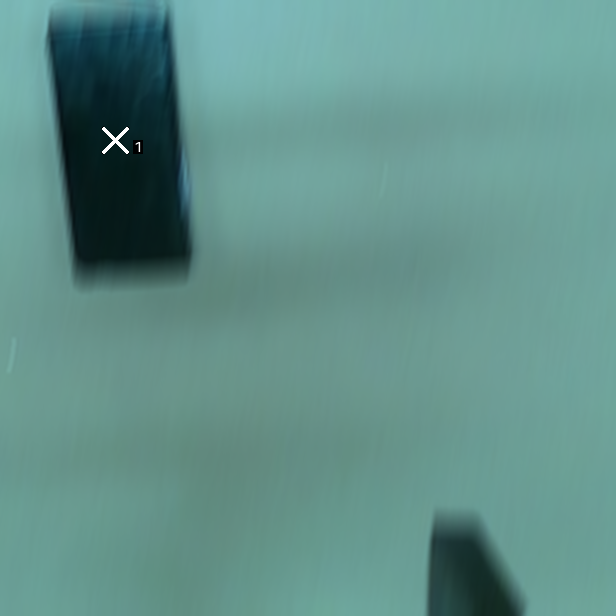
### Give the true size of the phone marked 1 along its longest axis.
About 0.158 m.

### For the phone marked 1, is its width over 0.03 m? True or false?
true

